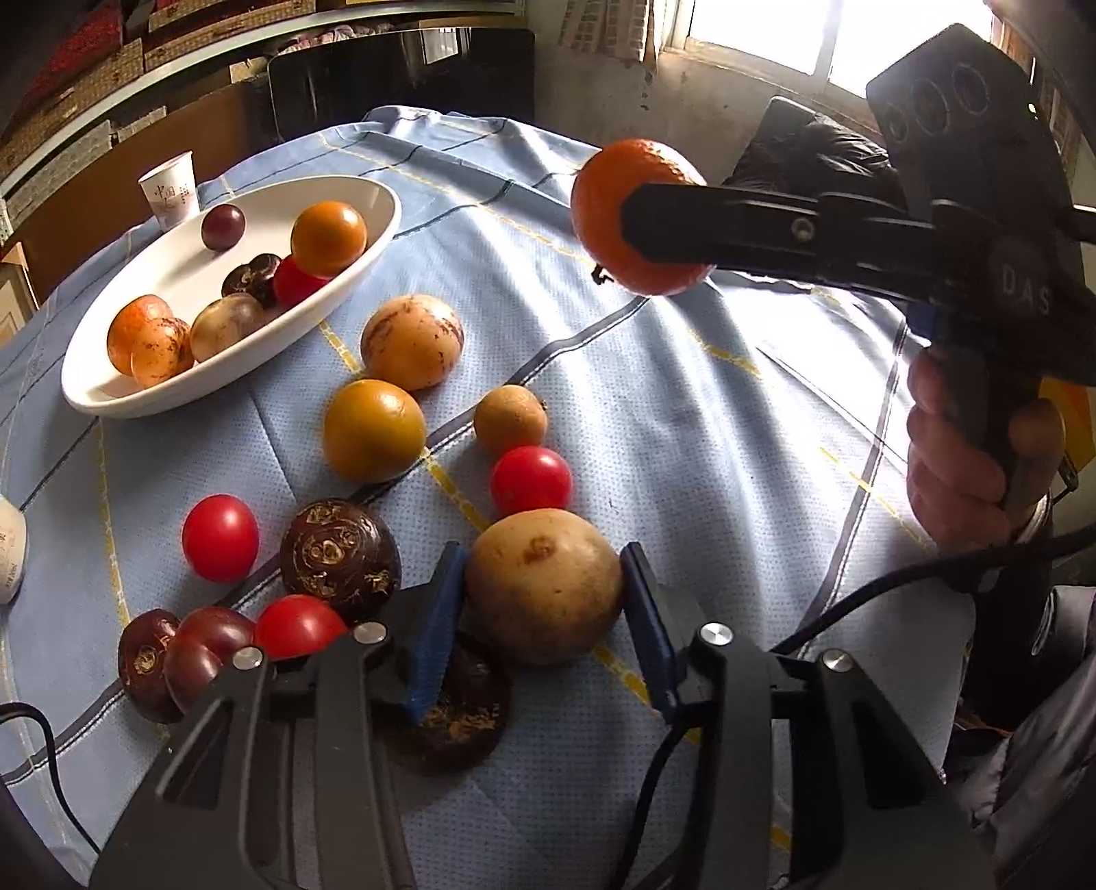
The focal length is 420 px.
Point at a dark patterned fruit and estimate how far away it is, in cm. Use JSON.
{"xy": [341, 552], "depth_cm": 11.3}
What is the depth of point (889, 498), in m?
0.157
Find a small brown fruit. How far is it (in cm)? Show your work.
Pixel: (511, 418)
Edge pixels: (475, 432), (544, 407)
Apparent size = sqrt((544 - 475)^2 + (432 - 407)^2) = 73 px
True size ≈ 2.7 cm
Distance from the camera = focal length * true size / apparent size = 420 * 2.7 / 73 = 15.5 cm
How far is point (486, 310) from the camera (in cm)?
21.2
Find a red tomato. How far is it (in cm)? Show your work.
Pixel: (531, 480)
Edge pixels: (490, 485), (571, 474)
Apparent size = sqrt((571 - 490)^2 + (485 - 474)^2) = 82 px
True size ≈ 2.7 cm
Distance from the camera = focal length * true size / apparent size = 420 * 2.7 / 82 = 13.8 cm
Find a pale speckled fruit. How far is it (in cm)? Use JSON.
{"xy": [412, 341], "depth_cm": 15.7}
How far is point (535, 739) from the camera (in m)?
0.100
